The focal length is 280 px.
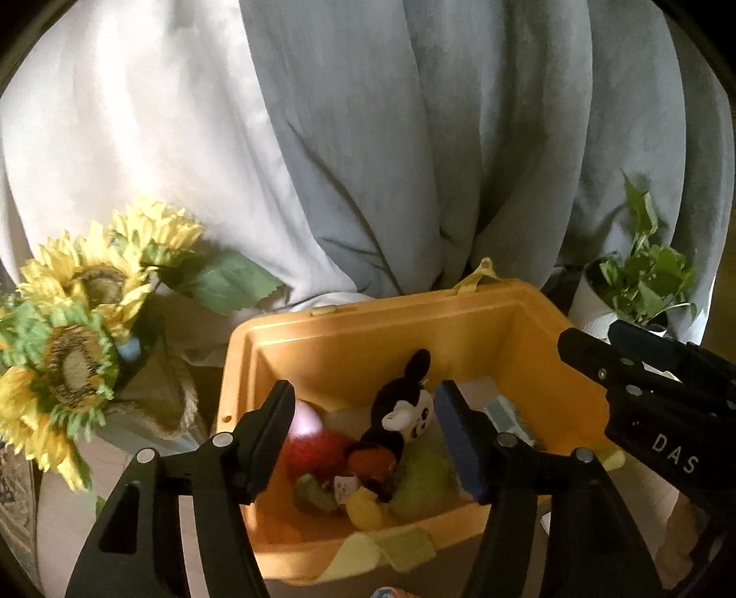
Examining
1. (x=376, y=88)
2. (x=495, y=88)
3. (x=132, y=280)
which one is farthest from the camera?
(x=495, y=88)

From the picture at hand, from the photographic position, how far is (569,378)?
0.194 m

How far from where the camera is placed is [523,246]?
0.905 ft

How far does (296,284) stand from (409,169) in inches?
6.85

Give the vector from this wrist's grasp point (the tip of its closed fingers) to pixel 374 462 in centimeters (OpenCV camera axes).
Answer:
(0.8, 8.2, 6.6)

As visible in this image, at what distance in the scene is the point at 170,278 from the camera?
0.692ft

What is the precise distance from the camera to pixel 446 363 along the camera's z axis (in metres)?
0.287

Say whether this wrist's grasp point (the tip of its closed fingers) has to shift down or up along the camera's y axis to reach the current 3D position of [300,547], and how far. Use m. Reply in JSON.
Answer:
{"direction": "down", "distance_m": 0.078}

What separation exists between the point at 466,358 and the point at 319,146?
0.264 metres

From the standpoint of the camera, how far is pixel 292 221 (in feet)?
0.992

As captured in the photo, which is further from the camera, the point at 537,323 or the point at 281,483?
the point at 537,323

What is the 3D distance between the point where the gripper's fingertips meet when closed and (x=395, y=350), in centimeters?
12.9

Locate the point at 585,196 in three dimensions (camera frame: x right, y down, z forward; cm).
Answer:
(30.3, -15.8, 27.5)

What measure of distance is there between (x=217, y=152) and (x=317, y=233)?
0.559 feet

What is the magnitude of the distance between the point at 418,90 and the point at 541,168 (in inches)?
5.21

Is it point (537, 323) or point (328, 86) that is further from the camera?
point (537, 323)

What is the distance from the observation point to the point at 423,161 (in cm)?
22.2

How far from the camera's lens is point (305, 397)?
273mm

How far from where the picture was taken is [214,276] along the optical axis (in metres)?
0.230

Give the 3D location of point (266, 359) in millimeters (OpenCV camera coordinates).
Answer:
(-84, 40, 229)

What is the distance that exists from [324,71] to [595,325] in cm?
35.4

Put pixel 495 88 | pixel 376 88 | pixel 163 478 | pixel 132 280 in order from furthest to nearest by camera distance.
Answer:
pixel 495 88 → pixel 376 88 → pixel 132 280 → pixel 163 478

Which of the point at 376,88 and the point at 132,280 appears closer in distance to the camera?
the point at 132,280

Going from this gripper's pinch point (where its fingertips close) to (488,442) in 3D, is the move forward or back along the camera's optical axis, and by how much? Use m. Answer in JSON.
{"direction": "back", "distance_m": 0.055}

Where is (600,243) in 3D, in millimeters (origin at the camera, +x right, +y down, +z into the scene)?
(350, -103, 303)

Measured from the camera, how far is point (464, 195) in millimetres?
269
